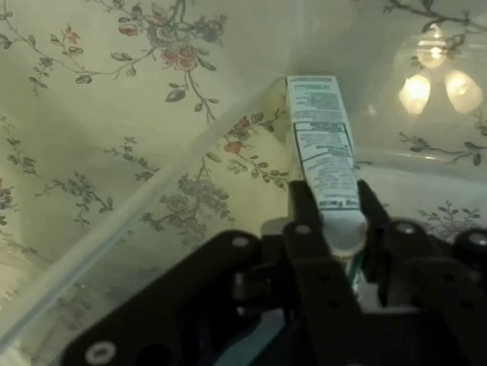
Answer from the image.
How wide do my fingers need to spread to hold the slim white box in m? Just the number.
Answer:
0.019
